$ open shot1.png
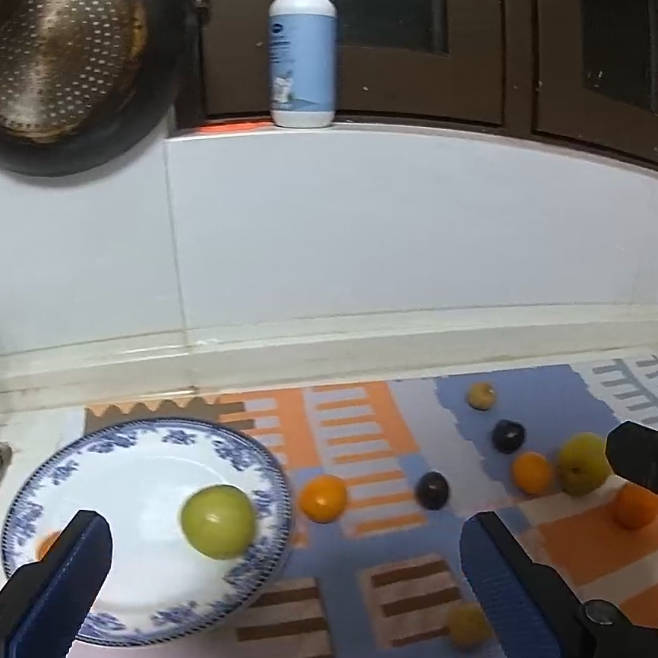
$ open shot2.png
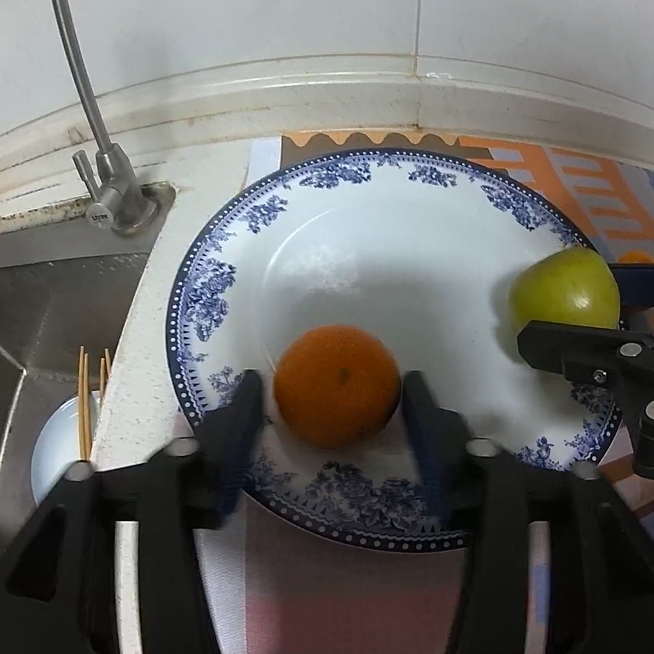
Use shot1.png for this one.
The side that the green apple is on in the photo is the left.
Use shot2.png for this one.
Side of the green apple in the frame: right.
